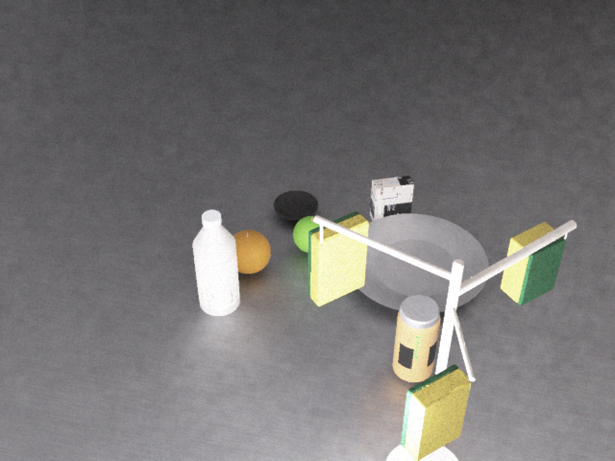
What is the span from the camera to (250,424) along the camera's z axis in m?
1.27

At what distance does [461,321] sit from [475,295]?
0.05 metres

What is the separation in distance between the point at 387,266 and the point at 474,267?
152 mm

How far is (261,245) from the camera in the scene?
1.47 metres

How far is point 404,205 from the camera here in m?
1.59

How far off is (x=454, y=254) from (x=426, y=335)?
31.9 centimetres

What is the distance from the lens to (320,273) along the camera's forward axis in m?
1.03

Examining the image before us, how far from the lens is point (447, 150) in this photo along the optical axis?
1782mm

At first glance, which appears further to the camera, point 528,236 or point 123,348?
point 123,348

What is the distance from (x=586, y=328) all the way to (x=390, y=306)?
0.33 meters

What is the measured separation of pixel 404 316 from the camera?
1249mm

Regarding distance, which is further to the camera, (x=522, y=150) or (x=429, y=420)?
(x=522, y=150)

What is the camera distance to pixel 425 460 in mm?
1168

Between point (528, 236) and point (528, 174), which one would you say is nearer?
point (528, 236)

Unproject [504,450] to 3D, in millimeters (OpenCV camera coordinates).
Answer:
(285, 320, 1240)

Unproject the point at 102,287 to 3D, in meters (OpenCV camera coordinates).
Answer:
(-0.357, 0.099, 1.486)

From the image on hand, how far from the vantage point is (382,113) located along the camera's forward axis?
1.88 meters
